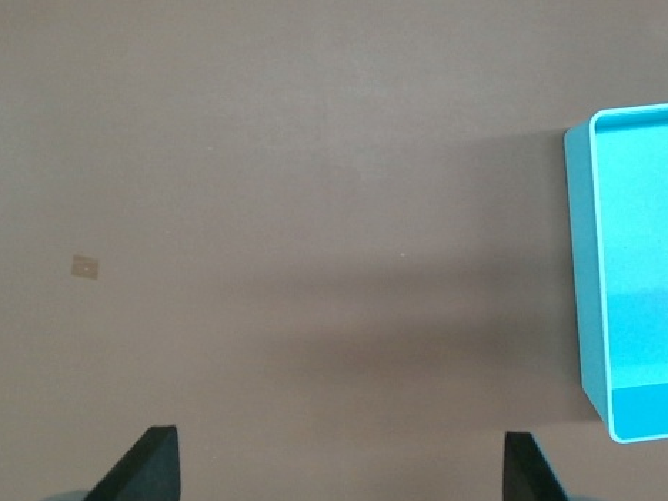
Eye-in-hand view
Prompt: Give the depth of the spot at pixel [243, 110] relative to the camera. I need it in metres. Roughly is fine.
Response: 0.60 metres

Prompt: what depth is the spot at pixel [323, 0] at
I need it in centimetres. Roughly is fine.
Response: 58 centimetres

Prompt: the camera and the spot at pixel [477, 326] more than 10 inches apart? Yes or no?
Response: yes

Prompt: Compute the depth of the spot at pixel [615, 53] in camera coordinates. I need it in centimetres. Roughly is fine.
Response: 56 centimetres

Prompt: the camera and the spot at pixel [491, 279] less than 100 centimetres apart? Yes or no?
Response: yes

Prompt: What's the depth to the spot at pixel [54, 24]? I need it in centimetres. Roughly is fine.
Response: 61 centimetres

